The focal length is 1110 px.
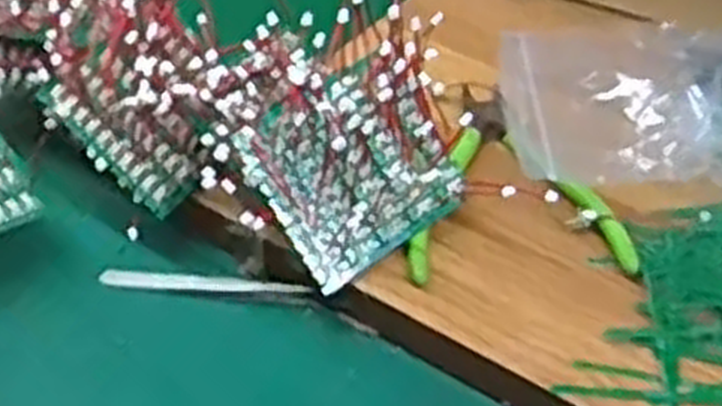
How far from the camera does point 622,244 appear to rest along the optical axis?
51.5cm

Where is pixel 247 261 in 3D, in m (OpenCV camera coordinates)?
(-0.055, 0.029, 0.545)

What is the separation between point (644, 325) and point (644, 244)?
0.157 ft

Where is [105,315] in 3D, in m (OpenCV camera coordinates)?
(-0.121, 0.053, 0.529)

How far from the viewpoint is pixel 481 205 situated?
53.9 centimetres

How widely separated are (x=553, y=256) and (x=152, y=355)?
0.627 feet

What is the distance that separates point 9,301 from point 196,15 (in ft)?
0.552

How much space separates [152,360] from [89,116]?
0.121 m

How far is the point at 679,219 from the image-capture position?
0.525 metres

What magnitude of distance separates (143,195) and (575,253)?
20.6 cm

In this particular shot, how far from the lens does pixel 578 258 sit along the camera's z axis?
516mm

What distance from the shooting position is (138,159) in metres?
0.531

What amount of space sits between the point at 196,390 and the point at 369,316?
0.086 meters

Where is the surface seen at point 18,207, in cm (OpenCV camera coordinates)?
(-16.2, 0.2, 52.9)

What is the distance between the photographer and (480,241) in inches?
20.69

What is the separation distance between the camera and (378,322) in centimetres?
51.9

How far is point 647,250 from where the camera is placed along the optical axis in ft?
1.683

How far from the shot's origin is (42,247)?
555 mm
